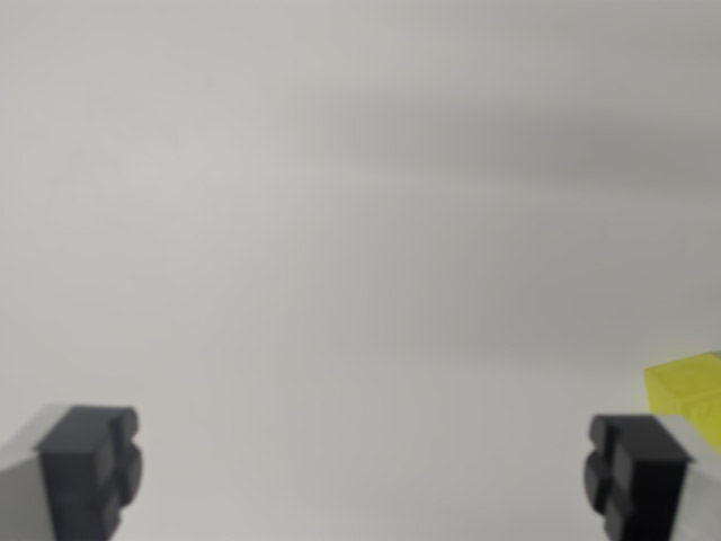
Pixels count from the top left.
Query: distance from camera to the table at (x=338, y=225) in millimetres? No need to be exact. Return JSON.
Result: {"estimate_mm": 429}
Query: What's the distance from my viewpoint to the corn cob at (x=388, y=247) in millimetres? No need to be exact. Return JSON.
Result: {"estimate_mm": null}
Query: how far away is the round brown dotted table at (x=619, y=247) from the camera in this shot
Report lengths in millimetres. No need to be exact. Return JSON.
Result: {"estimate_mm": null}
